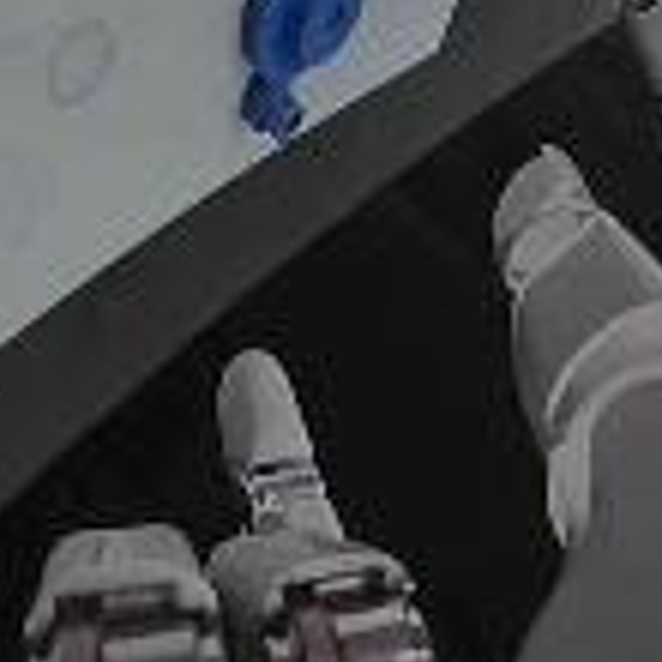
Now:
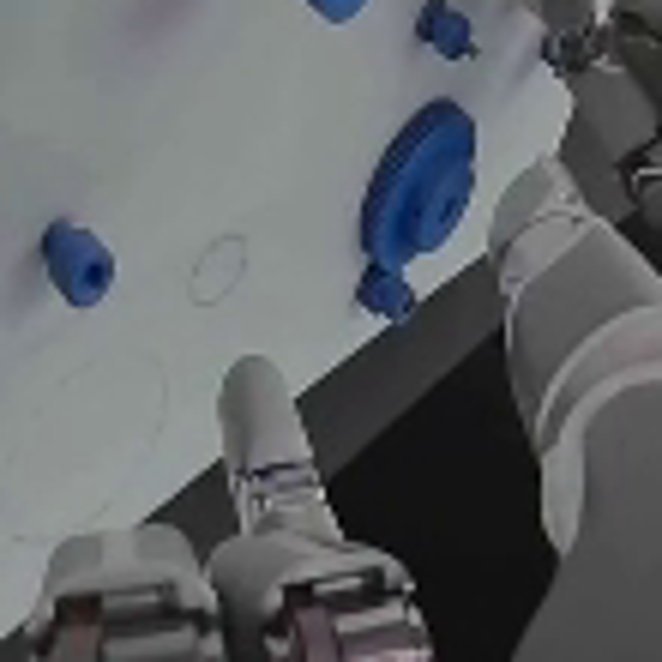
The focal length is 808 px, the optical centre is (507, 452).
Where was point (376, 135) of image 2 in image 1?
out of view
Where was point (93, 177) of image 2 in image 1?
out of view
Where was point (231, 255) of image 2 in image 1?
[95, 47]
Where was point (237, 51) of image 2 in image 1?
out of view
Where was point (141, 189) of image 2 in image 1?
out of view
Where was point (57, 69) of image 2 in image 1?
out of view
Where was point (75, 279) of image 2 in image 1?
out of view
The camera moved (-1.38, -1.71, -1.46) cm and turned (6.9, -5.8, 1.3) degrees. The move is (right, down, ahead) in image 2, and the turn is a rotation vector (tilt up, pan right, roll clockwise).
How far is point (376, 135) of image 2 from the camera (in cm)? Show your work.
In image 1: out of view, so can't triangulate
Depth by eye ≈ 28.0 cm
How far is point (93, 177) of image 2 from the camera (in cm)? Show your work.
In image 1: out of view, so can't triangulate
Depth by eye ≈ 16.4 cm
